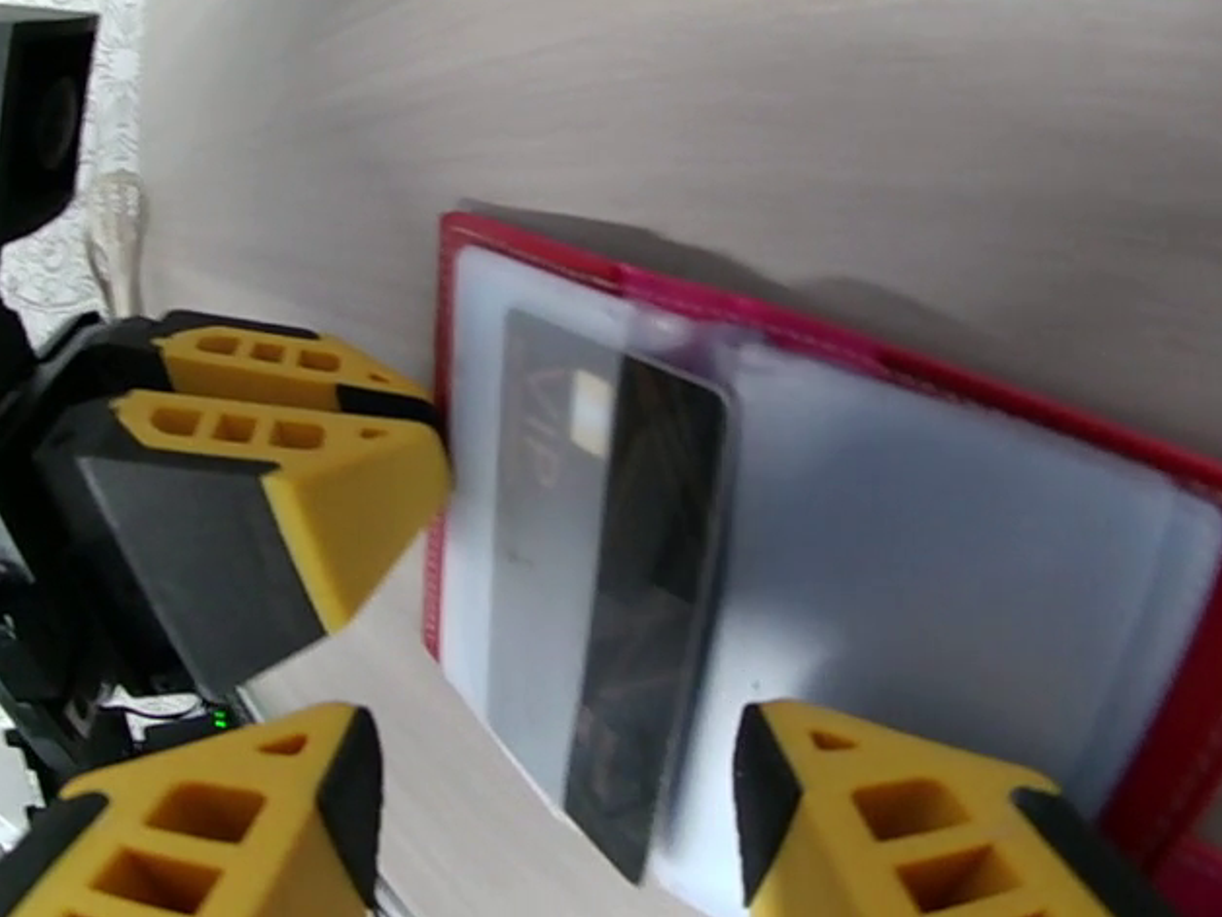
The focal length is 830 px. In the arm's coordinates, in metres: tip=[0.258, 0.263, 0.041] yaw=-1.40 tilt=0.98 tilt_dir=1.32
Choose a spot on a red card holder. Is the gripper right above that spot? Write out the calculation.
Red card holder: at (1141, 816)
Going straight down, the gripper lands at: (729, 683)
Offset right in the picture ≈ 0.062 m
Offset up in the picture ≈ 0.004 m
Picture right, in the arm's axes = (cos(yaw), sin(yaw)) = (cos(-1.40), sin(-1.40)) = (0.170, -0.985)
Picture up, in the arm's axes = (-sin(yaw), cos(yaw)) = (0.985, 0.170)
Move = offset right × picture right + offset up × picture up = 0.062 × (0.170, -0.985) + 0.004 × (0.985, 0.170) = (0.014, -0.060) m
New position = tip + move = (0.258, 0.263) + (0.014, -0.060) = (0.272, 0.203) m
Length of the move = √(0.014² + (-0.060)²) = 0.062 m
Lined up (within 0.02 m)? 0.062 ≥ 0.02, so no
